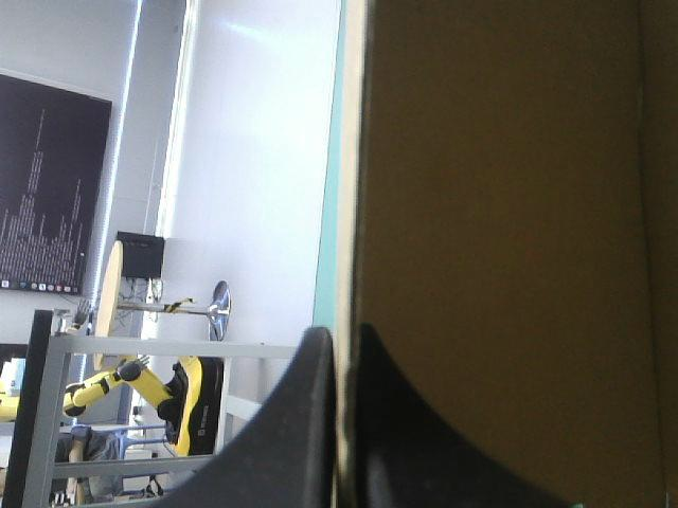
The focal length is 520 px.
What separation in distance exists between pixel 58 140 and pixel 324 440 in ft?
13.238

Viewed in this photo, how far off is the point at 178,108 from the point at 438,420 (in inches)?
167.85

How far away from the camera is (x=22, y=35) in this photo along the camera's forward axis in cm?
354.7

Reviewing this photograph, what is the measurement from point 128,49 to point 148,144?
0.717 metres

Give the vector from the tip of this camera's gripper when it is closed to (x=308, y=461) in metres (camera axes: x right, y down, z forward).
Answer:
(-0.005, -0.001, -0.052)

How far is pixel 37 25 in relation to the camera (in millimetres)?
3605

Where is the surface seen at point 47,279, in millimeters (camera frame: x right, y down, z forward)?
(-1882, 341, 3463)

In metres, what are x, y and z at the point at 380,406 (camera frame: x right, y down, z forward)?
(0.007, 0.028, 0.082)

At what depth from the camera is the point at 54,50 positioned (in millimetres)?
3645

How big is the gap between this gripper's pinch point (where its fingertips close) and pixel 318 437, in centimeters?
4.5

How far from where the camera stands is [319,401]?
8.5cm

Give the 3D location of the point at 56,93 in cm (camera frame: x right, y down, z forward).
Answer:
(-190.1, -92.1, 362.1)

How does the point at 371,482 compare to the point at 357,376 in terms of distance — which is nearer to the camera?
the point at 371,482

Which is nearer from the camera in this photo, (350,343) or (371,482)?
(371,482)

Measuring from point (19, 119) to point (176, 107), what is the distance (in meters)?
1.049

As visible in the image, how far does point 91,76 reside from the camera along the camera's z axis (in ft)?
12.330

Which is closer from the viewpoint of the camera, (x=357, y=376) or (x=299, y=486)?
(x=299, y=486)

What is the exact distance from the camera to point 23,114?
11.461 ft

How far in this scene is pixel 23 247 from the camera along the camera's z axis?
340.8cm

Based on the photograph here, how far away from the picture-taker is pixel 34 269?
3431 millimetres

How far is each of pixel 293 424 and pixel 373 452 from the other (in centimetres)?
1.4

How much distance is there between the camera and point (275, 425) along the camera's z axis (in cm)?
7.8

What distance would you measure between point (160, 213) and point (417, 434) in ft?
13.303
